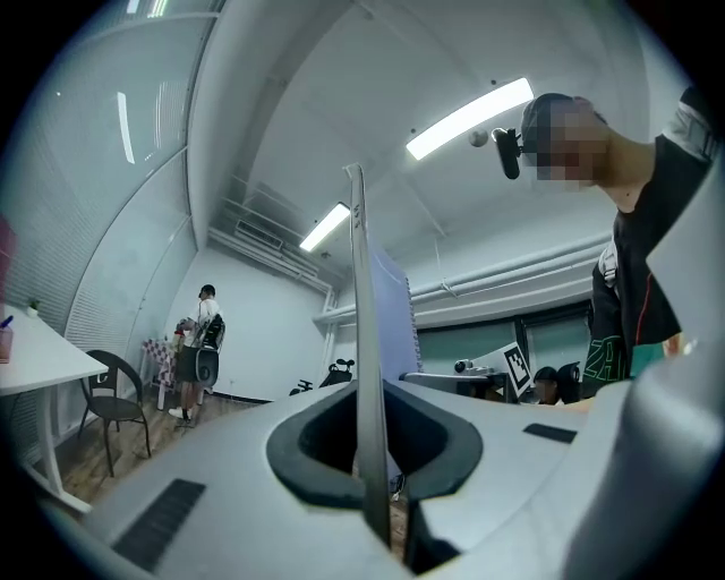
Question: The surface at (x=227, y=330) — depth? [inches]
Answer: 100.5 inches

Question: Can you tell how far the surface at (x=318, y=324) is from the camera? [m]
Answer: 3.946 meters

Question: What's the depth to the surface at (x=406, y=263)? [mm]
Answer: 2962 millimeters

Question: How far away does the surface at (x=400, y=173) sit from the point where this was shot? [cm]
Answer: 180.8 centimeters

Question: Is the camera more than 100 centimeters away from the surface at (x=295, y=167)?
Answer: yes

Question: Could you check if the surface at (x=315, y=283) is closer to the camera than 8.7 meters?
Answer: yes

